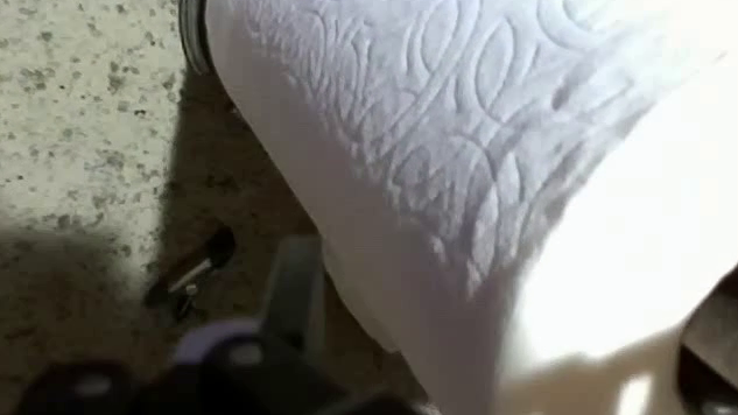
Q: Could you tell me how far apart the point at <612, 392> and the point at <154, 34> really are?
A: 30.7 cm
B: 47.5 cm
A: A
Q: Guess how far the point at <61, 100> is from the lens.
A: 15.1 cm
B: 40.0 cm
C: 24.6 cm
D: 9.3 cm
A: B
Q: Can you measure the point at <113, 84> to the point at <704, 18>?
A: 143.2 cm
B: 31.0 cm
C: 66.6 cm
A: B
